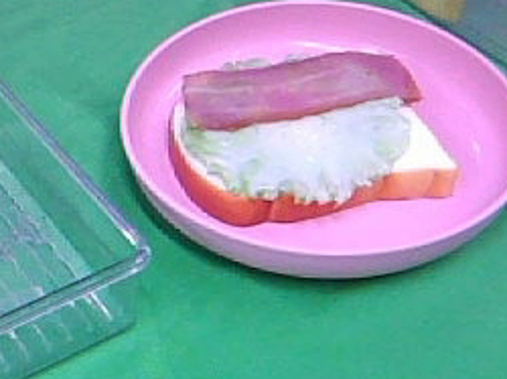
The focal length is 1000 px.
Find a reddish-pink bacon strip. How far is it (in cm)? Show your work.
Position in the image: (311, 86)
Opposite edges: (185, 105), (408, 72)
Size in pixels = √((408 - 185)² + (105 - 72)²) = 225 px
Real size ≈ 12.3 cm
Distance = focal length · real size / size in pixels = 1000 · 12.3 / 225 = 54.7 cm
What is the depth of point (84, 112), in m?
0.579
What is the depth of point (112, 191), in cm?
53.5
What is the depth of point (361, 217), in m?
0.514
